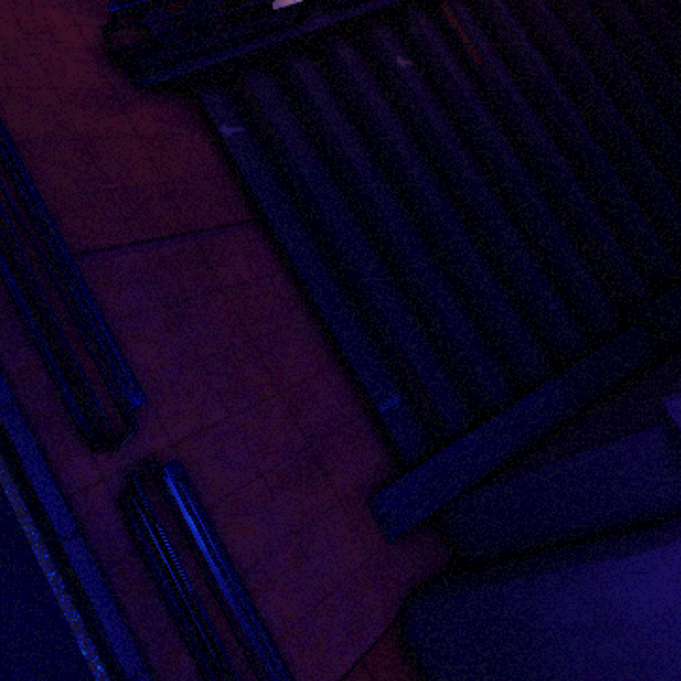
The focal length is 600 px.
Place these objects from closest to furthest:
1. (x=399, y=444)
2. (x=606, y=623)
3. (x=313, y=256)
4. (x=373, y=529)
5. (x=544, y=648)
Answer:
(x=606, y=623), (x=544, y=648), (x=373, y=529), (x=399, y=444), (x=313, y=256)

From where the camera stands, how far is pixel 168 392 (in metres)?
6.39

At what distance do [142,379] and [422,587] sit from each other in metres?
3.84

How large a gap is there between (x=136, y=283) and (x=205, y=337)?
93 cm

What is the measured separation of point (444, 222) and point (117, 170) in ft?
13.8

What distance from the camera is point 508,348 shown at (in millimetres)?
8165

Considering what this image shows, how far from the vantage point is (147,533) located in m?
5.74

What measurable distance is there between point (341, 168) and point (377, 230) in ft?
3.39

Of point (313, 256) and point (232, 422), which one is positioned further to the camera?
point (313, 256)

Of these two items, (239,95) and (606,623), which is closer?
(606,623)

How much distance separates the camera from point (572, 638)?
5.10m

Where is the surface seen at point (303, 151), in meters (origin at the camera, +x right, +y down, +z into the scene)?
(-0.48, -2.67, 8.35)

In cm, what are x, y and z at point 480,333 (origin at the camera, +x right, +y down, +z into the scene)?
(200, -11, 830)

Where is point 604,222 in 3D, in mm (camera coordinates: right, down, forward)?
(4082, -1820, 8778)

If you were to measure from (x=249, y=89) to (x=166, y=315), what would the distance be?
3657 millimetres

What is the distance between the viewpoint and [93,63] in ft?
24.9

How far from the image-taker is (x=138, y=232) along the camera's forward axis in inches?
274

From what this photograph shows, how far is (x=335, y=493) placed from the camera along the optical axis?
23.0 ft

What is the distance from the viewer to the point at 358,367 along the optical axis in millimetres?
7768

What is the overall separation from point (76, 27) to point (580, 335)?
25.7ft

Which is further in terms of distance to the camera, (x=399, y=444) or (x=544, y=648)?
(x=399, y=444)

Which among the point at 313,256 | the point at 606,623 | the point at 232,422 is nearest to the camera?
the point at 606,623

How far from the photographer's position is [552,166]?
8718 mm
